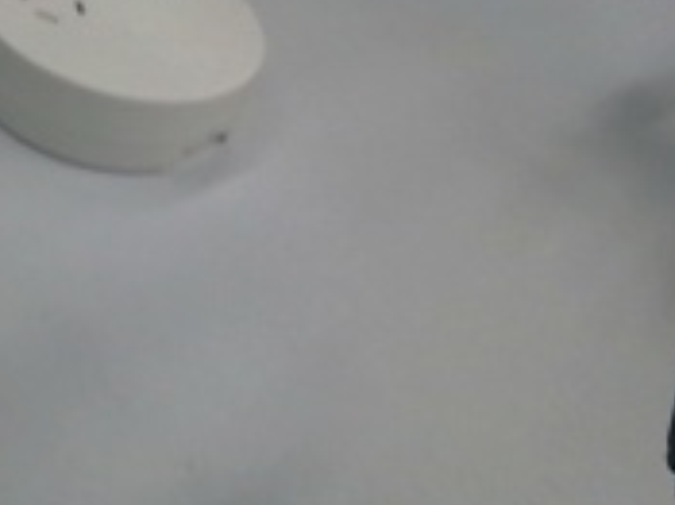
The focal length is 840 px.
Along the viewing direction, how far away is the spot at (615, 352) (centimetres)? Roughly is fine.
30 cm

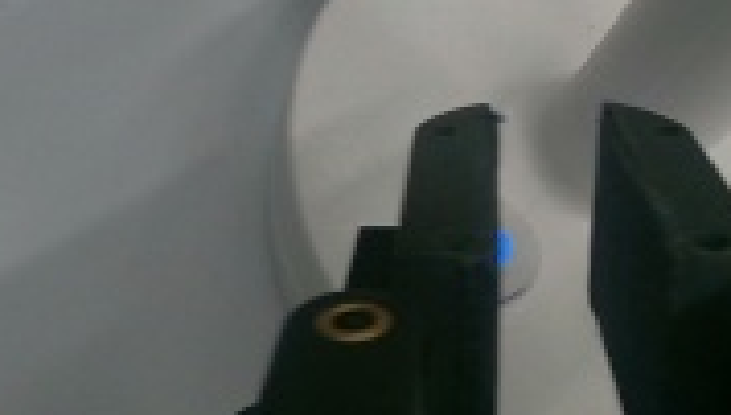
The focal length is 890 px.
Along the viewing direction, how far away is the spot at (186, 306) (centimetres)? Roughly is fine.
15 cm

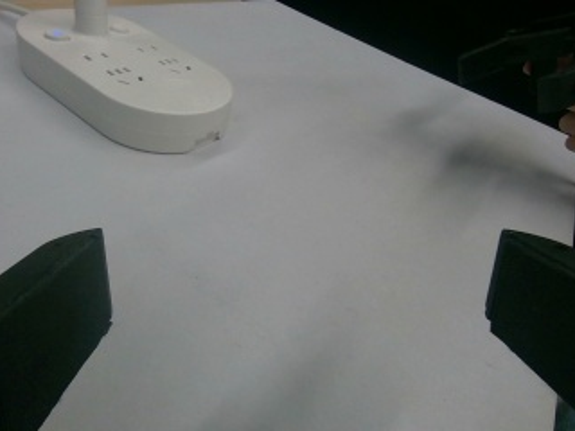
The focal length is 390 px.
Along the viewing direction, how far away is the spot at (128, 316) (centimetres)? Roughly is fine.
16 cm

